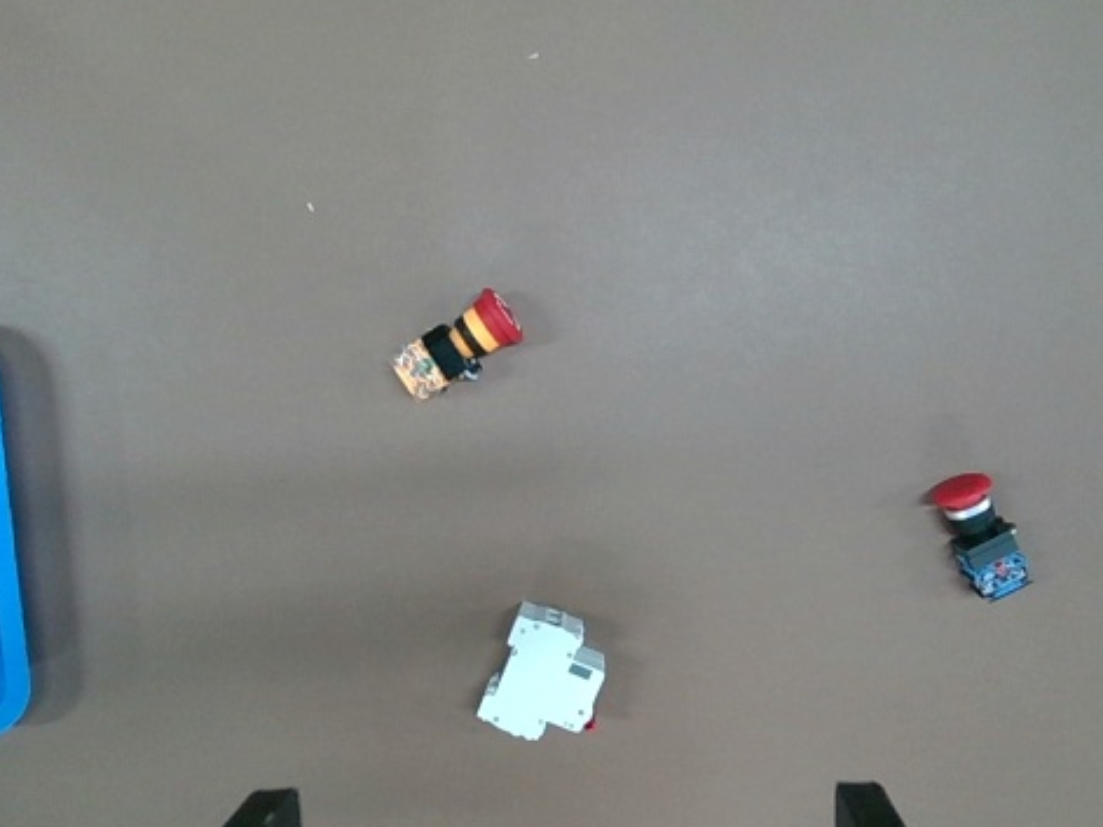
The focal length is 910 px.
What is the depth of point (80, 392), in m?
0.578
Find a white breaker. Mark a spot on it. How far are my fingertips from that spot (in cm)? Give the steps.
Where the fingertips would meet: pixel (568, 802), depth ~ 16.4 cm
White breaker: pixel (553, 678), depth ~ 57.6 cm
Ahead = object depth - fingertip depth = 57.6 - 16.4 = 41.2 cm
Right of the fingertips ~ -3.6 cm
Down from the fingertips ~ 7.1 cm
Straight-line distance = sqrt(ahead**2 + right**2 + down**2) = sqrt(41.2**2 + (-3.6)**2 + 7.1**2) = 42.0 cm
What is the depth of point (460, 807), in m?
0.625
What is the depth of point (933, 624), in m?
0.613
